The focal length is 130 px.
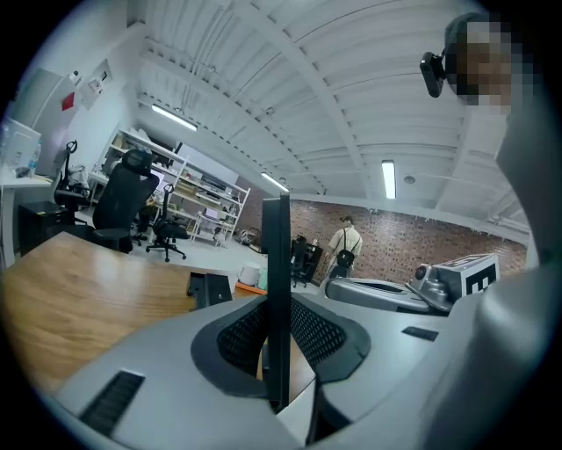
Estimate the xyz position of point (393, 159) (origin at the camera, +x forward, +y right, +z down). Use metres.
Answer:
(1.828, 1.999, -1.115)

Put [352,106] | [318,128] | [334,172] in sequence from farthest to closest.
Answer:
[334,172], [318,128], [352,106]

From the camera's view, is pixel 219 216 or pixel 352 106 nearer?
pixel 352 106

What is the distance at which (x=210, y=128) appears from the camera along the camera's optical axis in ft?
8.865

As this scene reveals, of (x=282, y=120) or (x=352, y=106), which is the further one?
(x=282, y=120)

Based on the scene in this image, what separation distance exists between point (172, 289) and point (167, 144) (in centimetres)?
539.6

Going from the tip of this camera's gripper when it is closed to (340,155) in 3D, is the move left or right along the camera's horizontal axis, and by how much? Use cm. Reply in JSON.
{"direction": "right", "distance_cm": 116.3}

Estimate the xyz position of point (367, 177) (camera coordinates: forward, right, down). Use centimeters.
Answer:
(255.0, 188.3, -98.6)

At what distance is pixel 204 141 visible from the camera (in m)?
3.046

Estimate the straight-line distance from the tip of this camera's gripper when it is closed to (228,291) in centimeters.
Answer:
32.6

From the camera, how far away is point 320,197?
399.6 centimetres

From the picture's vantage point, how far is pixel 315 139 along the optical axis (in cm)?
221.1

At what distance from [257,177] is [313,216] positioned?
2.288m

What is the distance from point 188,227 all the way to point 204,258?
3.984 ft

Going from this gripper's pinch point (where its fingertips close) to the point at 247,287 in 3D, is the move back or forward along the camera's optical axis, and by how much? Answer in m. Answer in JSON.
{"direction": "forward", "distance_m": 0.417}

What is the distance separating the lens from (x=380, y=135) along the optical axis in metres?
1.546

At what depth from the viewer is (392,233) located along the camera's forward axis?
8.171 feet

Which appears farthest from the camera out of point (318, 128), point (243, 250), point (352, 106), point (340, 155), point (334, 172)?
point (243, 250)

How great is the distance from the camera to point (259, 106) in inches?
71.62

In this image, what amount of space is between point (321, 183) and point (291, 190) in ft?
4.247

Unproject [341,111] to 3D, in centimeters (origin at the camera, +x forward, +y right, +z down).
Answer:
(140.4, 80.4, -150.2)

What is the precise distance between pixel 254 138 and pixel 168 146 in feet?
11.006

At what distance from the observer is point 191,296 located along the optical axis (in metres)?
0.342

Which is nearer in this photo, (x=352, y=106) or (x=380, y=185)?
(x=352, y=106)

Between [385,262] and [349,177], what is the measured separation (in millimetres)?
2154

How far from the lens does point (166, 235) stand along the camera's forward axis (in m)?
1.648

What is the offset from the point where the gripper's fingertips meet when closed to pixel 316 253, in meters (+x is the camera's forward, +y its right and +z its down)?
(3.333, 0.923, 0.798)
